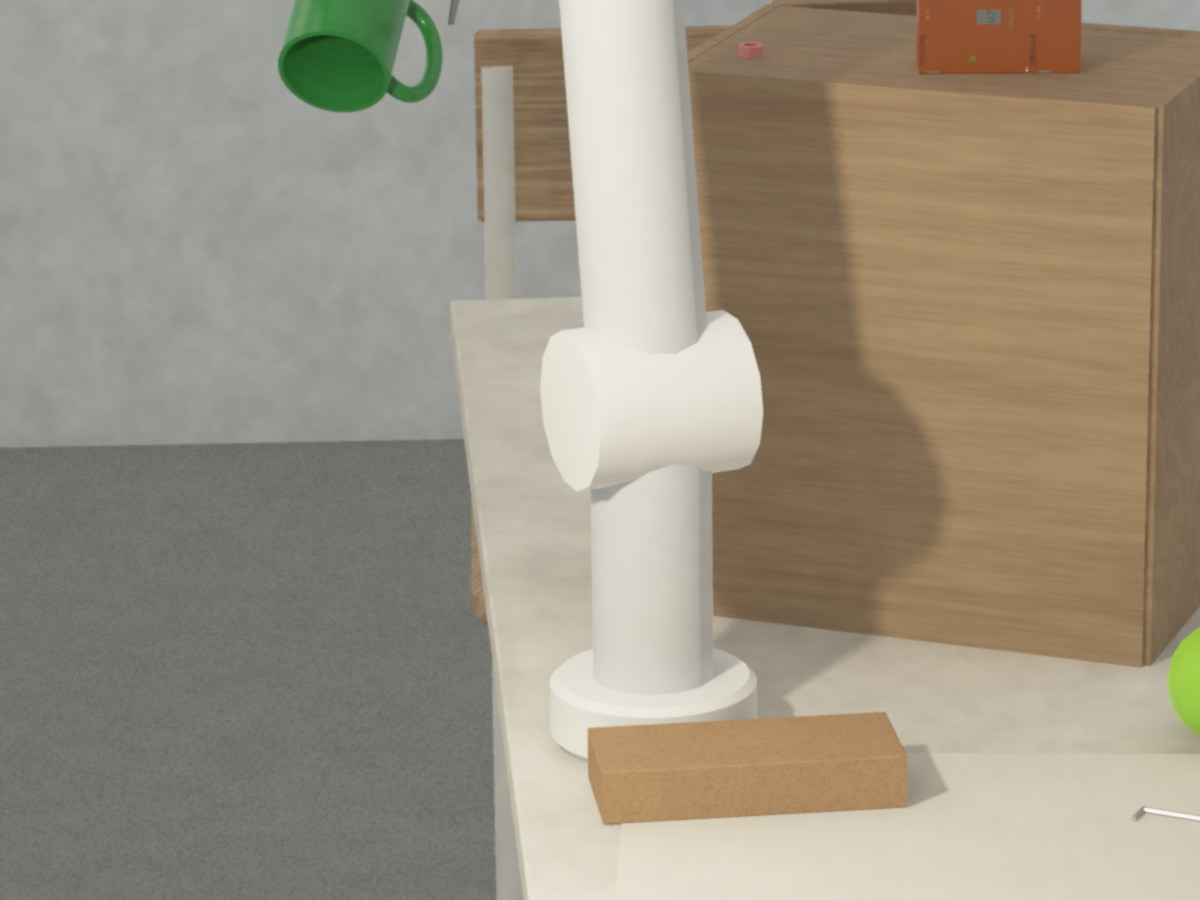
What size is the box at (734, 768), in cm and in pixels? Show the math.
Real size ≈ 16.5 cm
Edges: (588, 776), (907, 759)
Size in pixels = √((907 - 588)² + (776 - 759)²) = 319 px
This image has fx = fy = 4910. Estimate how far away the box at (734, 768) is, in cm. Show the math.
Depth = focal length · real size / size in pixels = 4910 · 16.5 / 319 = 254.0 cm
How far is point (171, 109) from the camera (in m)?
5.895
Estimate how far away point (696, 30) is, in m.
4.355
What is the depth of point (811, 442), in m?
2.755
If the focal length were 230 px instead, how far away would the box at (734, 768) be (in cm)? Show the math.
Depth = focal length · real size / size in pixels = 230 · 16.5 / 319 = 11.9 cm
